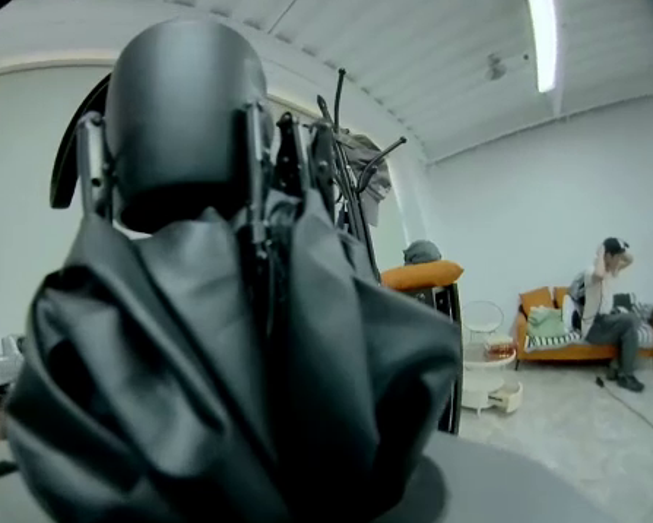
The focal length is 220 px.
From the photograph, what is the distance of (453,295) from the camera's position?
1253 mm

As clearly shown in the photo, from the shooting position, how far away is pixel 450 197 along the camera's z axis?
2.898m

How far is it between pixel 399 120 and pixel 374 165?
230.8cm

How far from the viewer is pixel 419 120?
2.443m

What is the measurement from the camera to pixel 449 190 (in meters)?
2.909

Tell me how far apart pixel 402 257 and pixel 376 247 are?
1.555 ft

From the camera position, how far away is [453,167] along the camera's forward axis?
9.426 ft

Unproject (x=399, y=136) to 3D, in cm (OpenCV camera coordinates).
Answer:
(86.5, -141.3, 246.9)

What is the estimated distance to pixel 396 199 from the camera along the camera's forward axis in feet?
8.056

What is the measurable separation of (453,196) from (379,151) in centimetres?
272.9

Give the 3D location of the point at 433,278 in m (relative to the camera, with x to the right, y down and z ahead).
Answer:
(0.528, 0.070, 1.094)

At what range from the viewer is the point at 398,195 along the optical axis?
96.69 inches

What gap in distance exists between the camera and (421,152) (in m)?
2.889

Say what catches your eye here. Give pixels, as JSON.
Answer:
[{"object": "bunched canopy", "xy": [231, 355]}]
